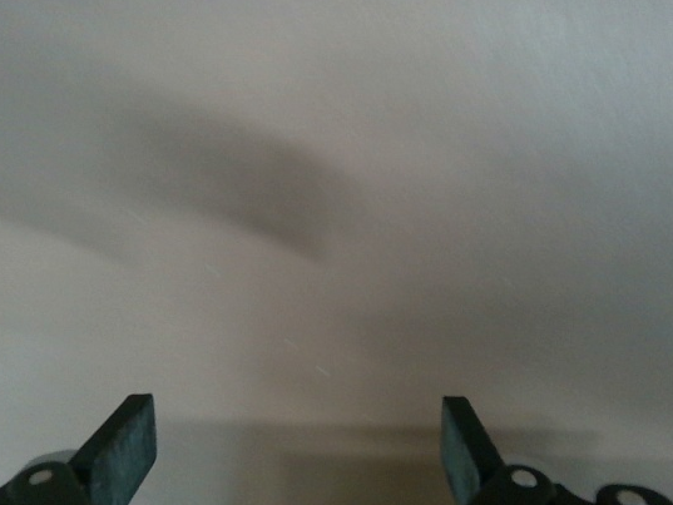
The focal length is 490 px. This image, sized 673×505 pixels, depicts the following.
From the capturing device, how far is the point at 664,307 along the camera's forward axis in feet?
0.824

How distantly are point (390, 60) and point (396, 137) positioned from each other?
0.031 m

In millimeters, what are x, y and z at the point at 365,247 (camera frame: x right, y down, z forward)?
(14, -2, 231)

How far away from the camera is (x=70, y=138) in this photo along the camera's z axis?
201 millimetres

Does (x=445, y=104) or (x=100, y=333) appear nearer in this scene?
(x=445, y=104)

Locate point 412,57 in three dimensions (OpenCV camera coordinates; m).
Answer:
(0.030, -0.076, 0.187)

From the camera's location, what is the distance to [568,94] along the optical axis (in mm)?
194

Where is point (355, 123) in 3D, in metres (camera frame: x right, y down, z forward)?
(0.008, -0.053, 0.200)

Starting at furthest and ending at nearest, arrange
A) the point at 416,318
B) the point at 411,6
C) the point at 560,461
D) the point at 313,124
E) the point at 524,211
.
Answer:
the point at 560,461
the point at 416,318
the point at 524,211
the point at 313,124
the point at 411,6

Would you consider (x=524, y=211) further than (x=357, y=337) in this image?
No

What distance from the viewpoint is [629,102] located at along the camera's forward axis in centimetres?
19.6

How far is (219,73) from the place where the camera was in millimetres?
189

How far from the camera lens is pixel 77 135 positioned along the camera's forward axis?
0.201m

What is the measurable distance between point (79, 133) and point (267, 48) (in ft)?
0.288

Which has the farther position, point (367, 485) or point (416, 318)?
point (367, 485)

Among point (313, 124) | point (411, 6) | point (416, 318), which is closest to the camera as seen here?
point (411, 6)

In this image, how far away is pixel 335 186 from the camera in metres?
0.214

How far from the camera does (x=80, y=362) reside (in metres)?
0.266

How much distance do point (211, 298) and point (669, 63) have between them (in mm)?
224

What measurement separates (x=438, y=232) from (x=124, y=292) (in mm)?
157

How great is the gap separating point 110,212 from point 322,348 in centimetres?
12.6

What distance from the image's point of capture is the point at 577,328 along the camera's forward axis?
257mm

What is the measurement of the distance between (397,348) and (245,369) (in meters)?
0.085
